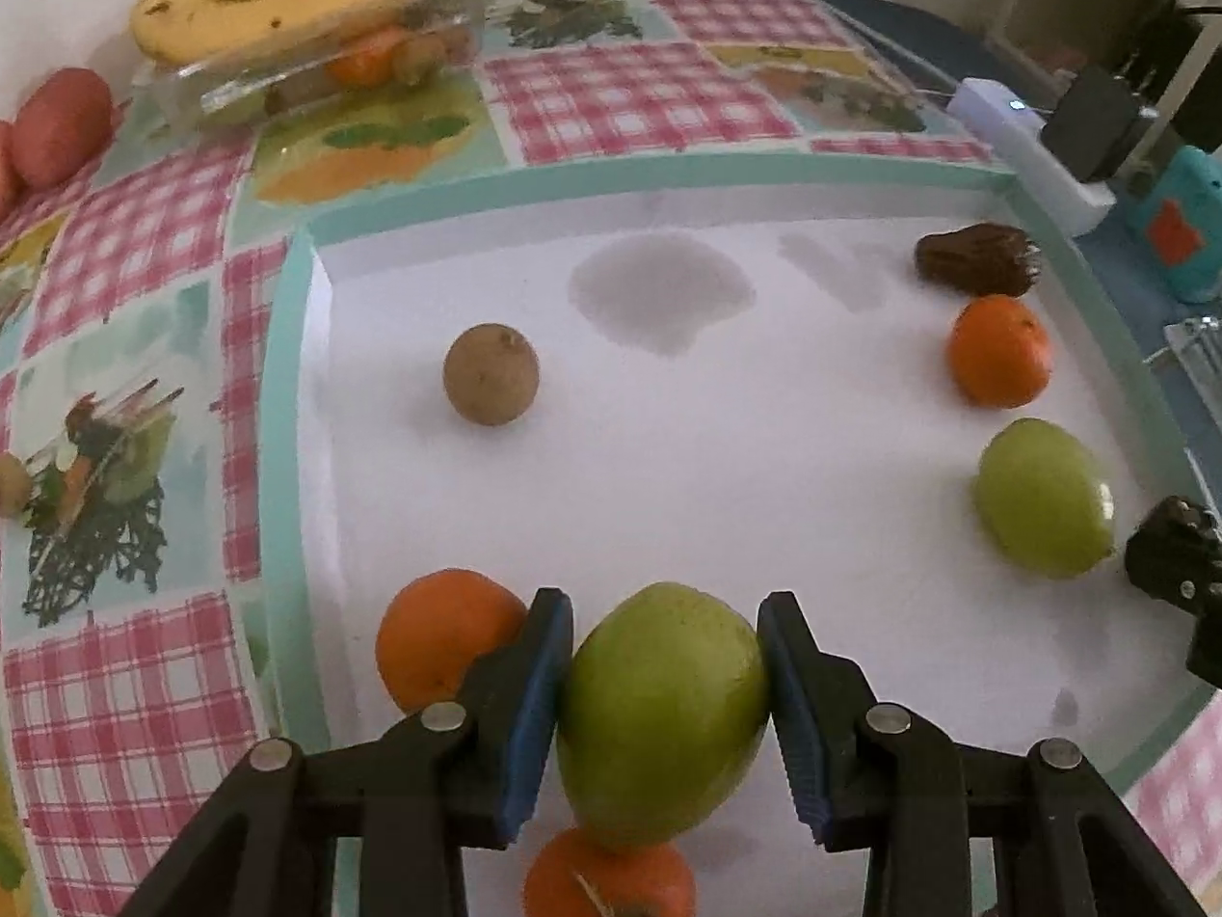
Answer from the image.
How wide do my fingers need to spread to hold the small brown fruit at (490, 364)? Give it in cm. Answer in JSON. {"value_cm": 2.5}
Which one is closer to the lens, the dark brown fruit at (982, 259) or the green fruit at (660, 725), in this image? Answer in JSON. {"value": "green fruit"}
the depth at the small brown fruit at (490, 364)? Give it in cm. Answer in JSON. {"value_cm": 14.1}
